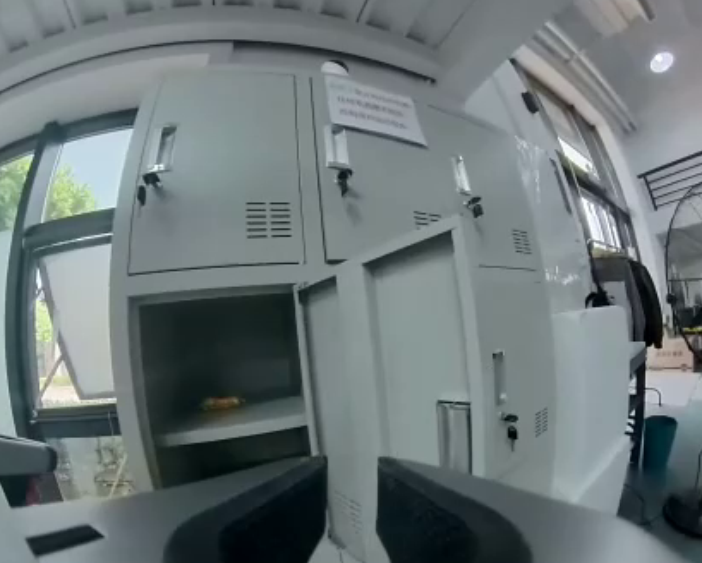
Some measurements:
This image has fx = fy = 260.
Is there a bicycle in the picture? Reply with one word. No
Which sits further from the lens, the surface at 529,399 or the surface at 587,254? The surface at 587,254 is farther.
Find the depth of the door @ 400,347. Looks like 0.244 metres.
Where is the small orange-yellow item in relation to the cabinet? It is on a shelf inside the open compartment of the cabinet.
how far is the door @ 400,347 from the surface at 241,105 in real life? ~0.498 metres
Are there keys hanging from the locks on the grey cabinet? Yes, there are.
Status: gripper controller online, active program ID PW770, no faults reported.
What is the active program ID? PW770
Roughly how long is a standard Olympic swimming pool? An Olympic swimming pool is 50 metres long.
